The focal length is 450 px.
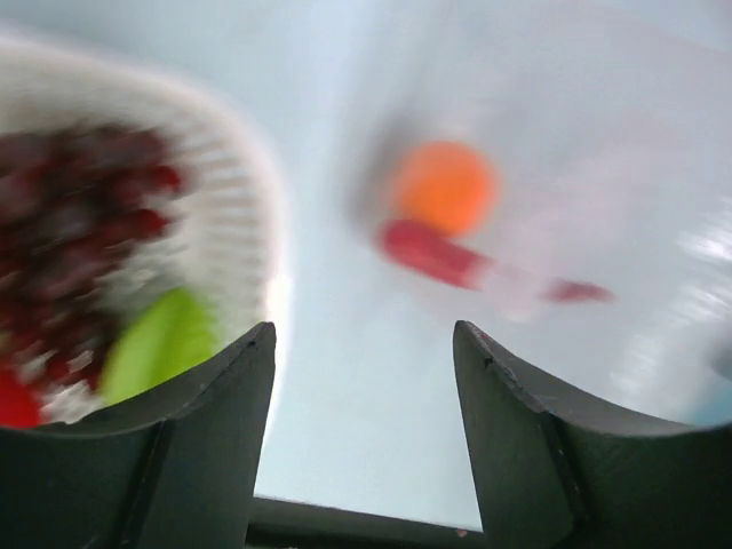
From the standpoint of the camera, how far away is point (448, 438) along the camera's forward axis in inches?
18.92

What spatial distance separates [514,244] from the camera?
0.480 metres

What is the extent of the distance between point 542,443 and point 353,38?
0.345 meters

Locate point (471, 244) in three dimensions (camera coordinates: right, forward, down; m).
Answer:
(0.102, 0.447, -0.034)

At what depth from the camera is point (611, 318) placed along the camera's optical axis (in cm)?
58.7

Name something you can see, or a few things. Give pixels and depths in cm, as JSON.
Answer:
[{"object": "ball", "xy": [444, 187], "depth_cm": 41.2}]

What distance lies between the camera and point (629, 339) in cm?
58.8

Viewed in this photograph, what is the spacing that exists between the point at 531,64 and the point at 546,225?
0.557 ft

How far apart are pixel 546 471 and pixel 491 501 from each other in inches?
1.58

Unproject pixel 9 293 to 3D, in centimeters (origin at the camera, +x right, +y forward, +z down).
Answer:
(-17.2, 21.1, 0.7)

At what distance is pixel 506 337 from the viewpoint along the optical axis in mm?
501

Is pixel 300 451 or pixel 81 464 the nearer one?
pixel 81 464

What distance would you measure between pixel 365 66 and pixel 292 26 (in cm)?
6.4

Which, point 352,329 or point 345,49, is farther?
point 352,329

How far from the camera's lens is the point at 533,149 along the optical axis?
1.542ft

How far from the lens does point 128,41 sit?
0.268 metres

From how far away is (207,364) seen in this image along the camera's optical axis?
0.340 feet

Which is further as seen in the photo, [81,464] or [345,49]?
[345,49]
